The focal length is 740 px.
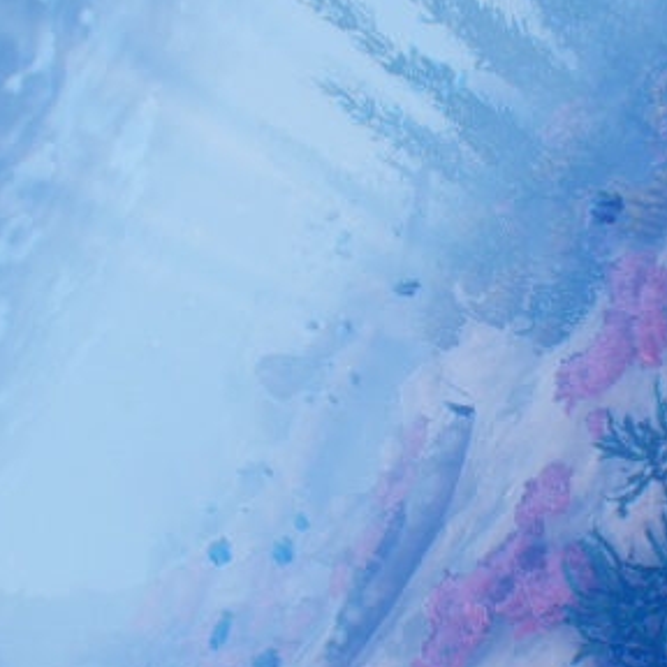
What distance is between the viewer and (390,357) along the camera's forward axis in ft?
97.1

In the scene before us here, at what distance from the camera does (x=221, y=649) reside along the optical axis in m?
22.3

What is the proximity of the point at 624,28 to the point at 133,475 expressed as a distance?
46366mm

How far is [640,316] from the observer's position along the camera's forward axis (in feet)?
35.6

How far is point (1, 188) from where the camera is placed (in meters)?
24.0

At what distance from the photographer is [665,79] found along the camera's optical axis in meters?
13.5

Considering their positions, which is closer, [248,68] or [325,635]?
[325,635]

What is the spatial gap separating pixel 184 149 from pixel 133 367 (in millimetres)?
28849

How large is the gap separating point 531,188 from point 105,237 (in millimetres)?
30815

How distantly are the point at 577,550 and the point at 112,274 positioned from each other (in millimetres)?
47380

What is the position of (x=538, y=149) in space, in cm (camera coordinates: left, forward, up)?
(-545, 1907, 478)

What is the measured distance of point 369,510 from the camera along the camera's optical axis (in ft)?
63.6

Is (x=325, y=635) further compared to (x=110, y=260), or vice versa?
(x=110, y=260)

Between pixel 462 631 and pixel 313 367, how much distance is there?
63.4ft

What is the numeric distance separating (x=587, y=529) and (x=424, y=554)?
537 centimetres

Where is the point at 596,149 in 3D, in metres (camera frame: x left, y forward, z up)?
(-5.54, 15.01, 3.83)

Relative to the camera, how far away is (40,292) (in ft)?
120

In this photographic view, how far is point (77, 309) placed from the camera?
159 ft

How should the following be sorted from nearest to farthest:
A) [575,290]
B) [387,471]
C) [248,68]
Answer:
1. [575,290]
2. [387,471]
3. [248,68]

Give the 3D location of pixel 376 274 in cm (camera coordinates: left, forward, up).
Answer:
(-188, 2918, 221)

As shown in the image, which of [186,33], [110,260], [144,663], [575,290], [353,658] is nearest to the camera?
[353,658]

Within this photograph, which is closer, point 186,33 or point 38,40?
point 38,40

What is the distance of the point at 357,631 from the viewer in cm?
1414
